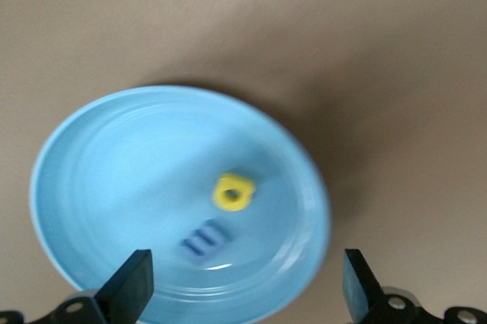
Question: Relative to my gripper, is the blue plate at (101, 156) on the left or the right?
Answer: left

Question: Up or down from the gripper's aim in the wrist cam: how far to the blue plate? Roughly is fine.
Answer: up 43 millimetres

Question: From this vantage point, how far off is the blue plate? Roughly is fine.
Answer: around 215 millimetres

